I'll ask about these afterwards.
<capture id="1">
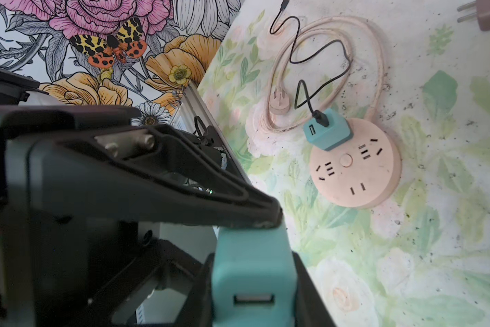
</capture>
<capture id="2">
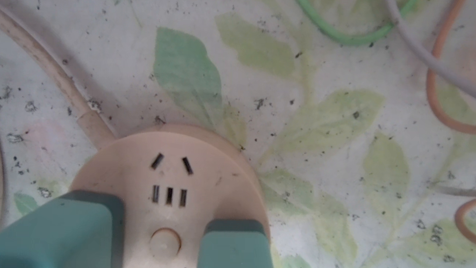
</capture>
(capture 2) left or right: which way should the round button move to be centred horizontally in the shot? Right
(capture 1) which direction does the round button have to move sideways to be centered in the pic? Left
